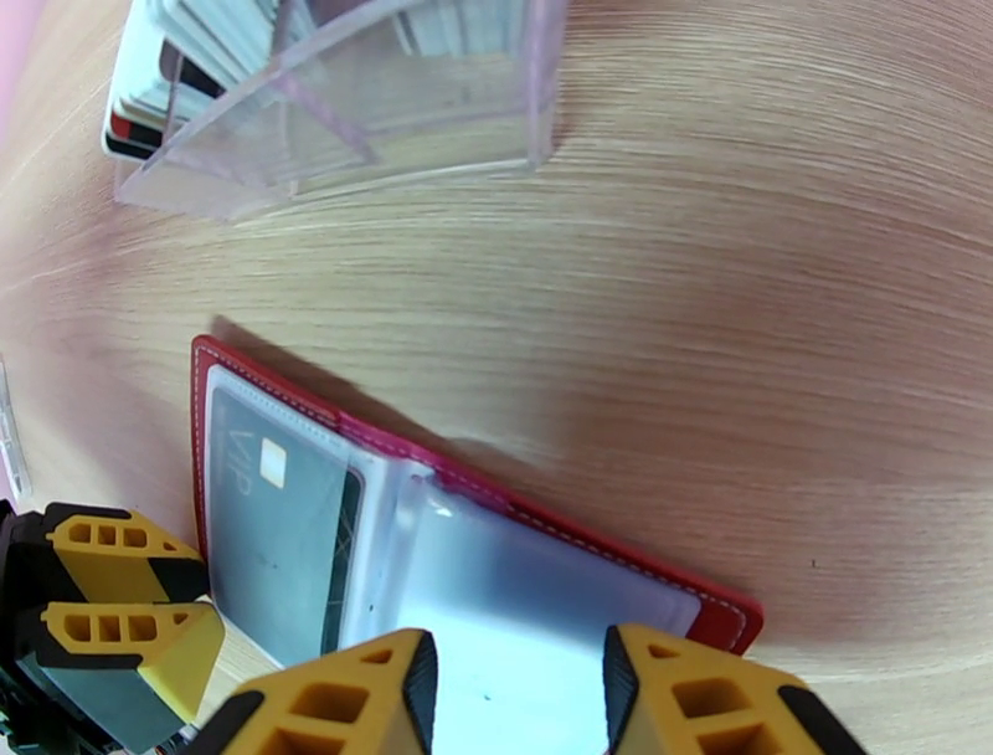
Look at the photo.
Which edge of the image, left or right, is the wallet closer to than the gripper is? Left
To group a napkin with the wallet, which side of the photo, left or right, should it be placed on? Left
